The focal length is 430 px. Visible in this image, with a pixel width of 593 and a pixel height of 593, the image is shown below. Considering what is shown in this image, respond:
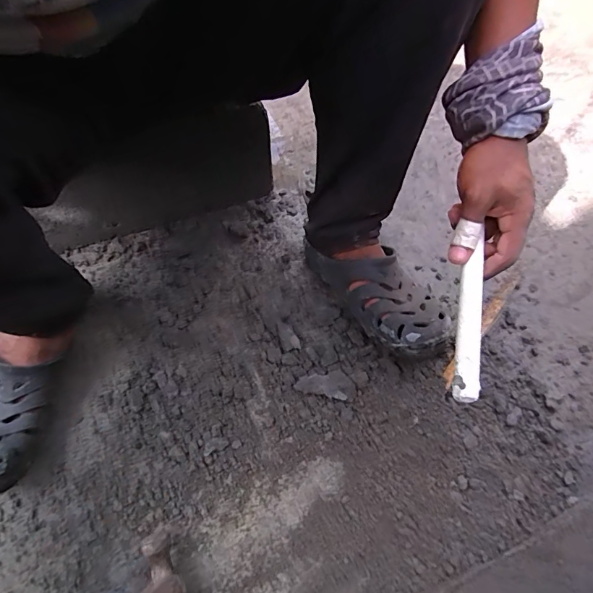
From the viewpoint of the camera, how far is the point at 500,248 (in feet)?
1.35

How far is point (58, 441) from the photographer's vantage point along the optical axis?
0.55m

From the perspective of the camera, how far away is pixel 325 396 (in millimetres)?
570

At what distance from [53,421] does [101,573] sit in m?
0.20

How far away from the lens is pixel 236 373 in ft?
1.94

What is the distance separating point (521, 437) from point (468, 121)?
1.324 ft

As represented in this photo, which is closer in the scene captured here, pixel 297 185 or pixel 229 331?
pixel 229 331

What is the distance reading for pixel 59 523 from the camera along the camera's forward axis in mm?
502

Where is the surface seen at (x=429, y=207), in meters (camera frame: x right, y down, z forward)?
(0.232, -0.154, 0.740)

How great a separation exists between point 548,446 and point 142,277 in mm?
627

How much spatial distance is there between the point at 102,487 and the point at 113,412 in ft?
0.30

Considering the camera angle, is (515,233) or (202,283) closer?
(515,233)

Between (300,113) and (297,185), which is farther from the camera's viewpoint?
(300,113)

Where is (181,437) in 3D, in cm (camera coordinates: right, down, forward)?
(-14.8, 18.1, 54.9)

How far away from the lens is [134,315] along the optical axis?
0.64 metres

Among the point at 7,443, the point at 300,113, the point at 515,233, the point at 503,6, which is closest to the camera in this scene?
the point at 503,6

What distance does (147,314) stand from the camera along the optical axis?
2.108ft

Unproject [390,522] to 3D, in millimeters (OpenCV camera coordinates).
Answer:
(111, 265, 500)

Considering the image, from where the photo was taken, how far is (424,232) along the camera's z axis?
72.3 centimetres

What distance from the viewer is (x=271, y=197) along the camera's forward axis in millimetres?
758

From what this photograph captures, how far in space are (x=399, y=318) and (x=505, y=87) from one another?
0.28 metres

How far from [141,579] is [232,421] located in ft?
0.64

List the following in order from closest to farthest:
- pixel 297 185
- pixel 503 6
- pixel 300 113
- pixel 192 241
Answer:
pixel 503 6
pixel 192 241
pixel 297 185
pixel 300 113
